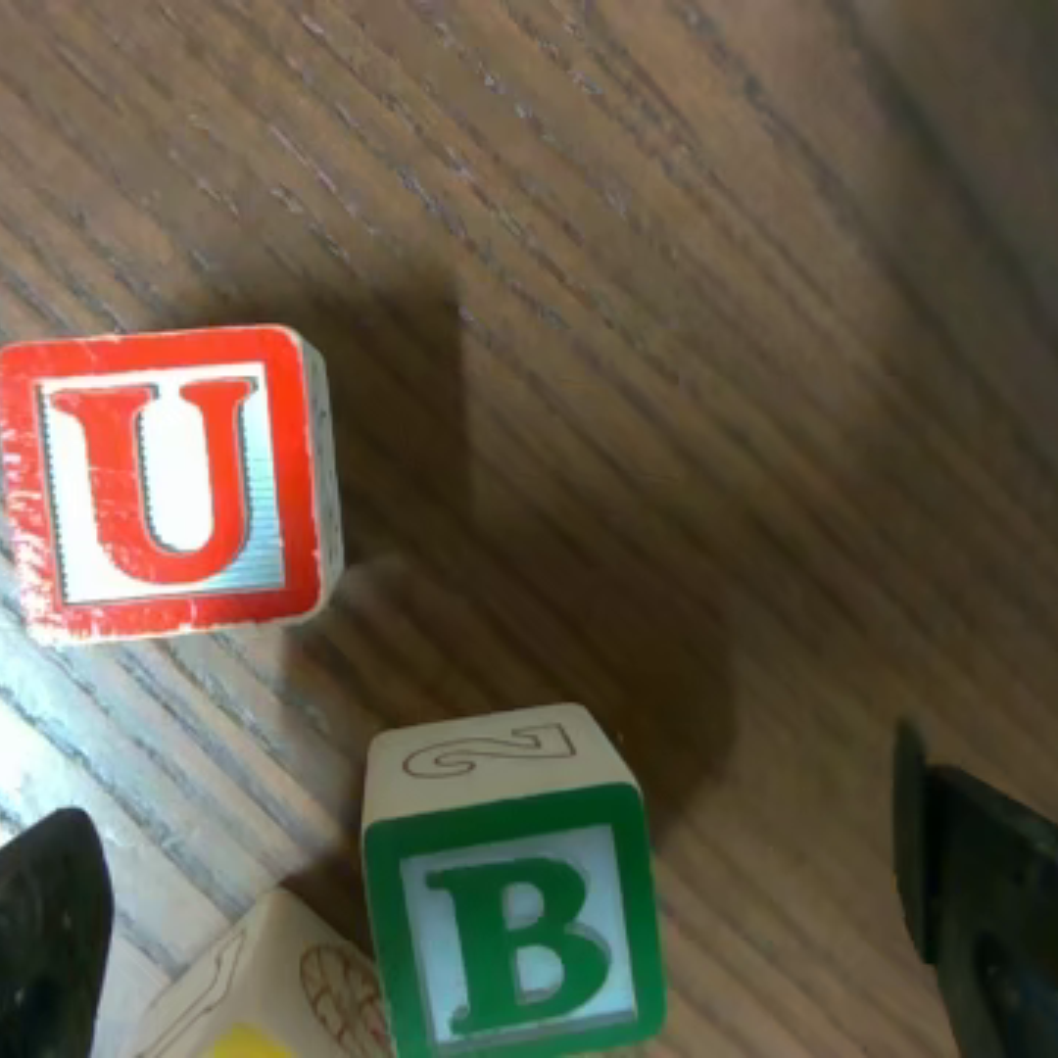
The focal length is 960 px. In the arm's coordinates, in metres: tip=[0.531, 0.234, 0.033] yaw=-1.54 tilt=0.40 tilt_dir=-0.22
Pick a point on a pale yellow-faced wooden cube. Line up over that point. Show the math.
Pale yellow-faced wooden cube: pixel (277, 994)
Going straight down, the gripper lands at: (473, 849)
Gap right in the picture ≈ -0.022 m
Gap up in the picture ≈ -0.019 m
Picture right, in the arm's axes = (cos(yaw), sin(yaw)) = (cos(-1.54), sin(-1.54)) = (0.031, -1.000)
Picture up, in the arm's axes = (-sin(yaw), cos(yaw)) = (1.000, 0.031)
Move = gap right × picture right + gap up × picture up = -0.022 × (0.031, -1.000) + (-0.019) × (1.000, 0.031) = (-0.020, 0.021) m
Goal = tip + move = (0.531, 0.234) + (-0.020, 0.021) = (0.511, 0.255) m
Length of the move = √((-0.020)² + 0.021²) = 0.029 m
Already lined up (within 0.02 m)? 0.029 ≥ 0.02, so no
